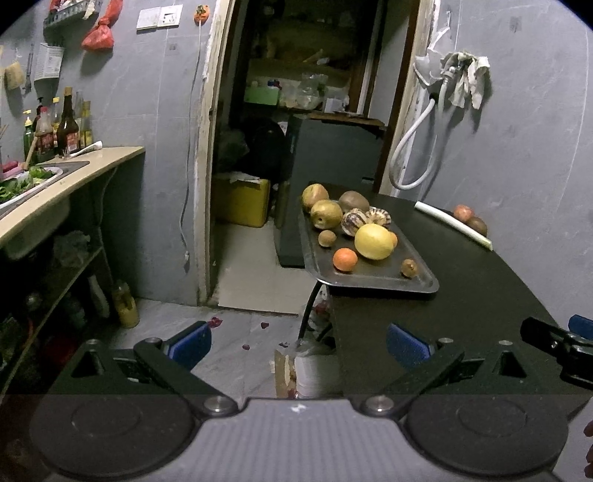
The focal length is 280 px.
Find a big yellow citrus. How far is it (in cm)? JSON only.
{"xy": [373, 241], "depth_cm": 40.4}
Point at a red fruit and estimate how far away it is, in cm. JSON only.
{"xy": [462, 213], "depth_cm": 66.8}
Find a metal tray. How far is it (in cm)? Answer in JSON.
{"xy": [426, 285], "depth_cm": 38.3}
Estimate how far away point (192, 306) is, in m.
1.287
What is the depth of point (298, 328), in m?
1.270
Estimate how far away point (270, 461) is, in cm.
4.1
